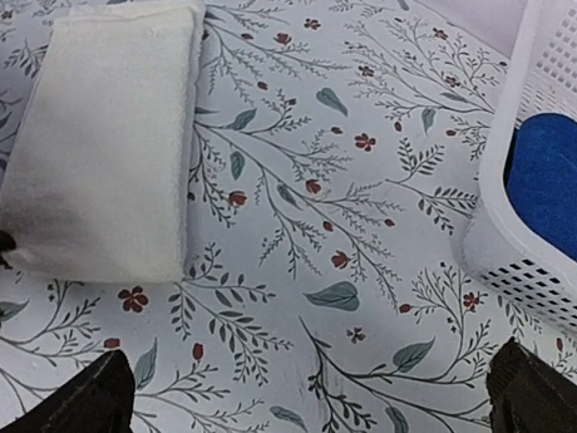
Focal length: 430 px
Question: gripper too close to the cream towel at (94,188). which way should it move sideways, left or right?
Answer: right

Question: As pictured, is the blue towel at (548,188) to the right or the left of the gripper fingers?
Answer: right

